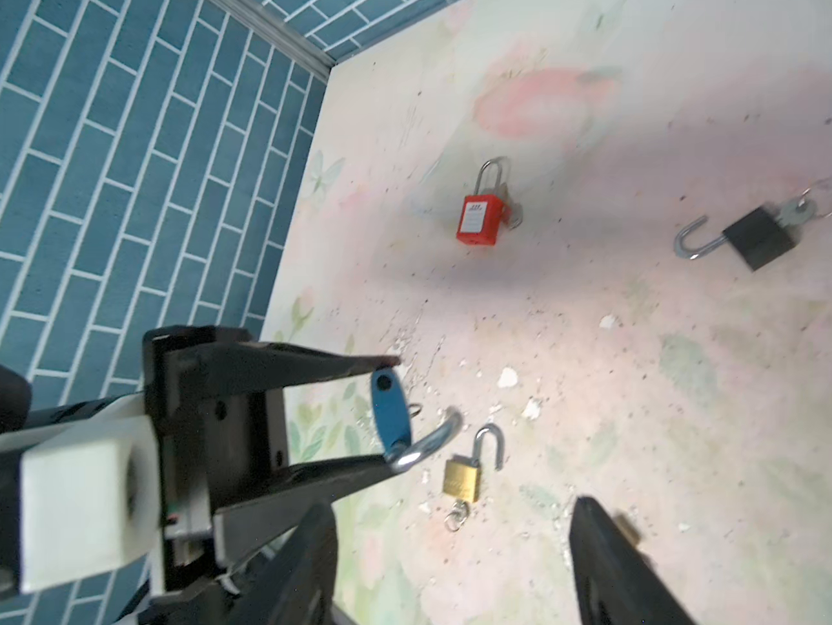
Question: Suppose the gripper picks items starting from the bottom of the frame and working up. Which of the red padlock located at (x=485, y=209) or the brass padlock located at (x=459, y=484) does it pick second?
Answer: The red padlock

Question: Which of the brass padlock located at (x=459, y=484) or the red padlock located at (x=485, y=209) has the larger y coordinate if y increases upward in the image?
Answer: The red padlock

